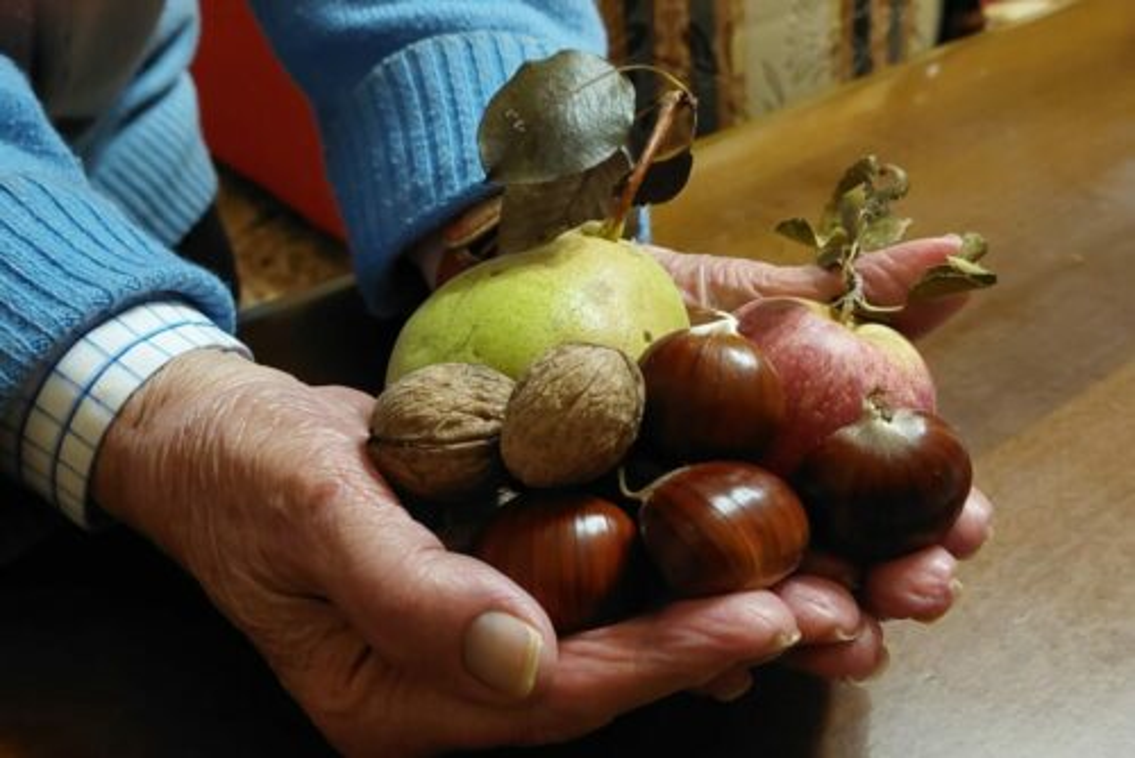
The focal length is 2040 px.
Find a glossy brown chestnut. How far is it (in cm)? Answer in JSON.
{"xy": [884, 484], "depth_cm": 44.1}
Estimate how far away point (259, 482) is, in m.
0.46
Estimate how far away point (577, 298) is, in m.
0.48
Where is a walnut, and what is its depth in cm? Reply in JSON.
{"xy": [441, 432], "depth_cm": 44.9}
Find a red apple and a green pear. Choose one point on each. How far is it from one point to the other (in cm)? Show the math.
Red apple: at (829, 371), depth ≈ 47.4 cm
Green pear: at (543, 307), depth ≈ 48.3 cm
Difference across the image ≈ 6.8 cm
Depth difference = 48.3 − 47.4 = 0.9 cm
Distance = √(difference across the image² + depth difference²) = √(6.8² + 0.9²) = 6.9 cm
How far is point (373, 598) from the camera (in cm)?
42.7
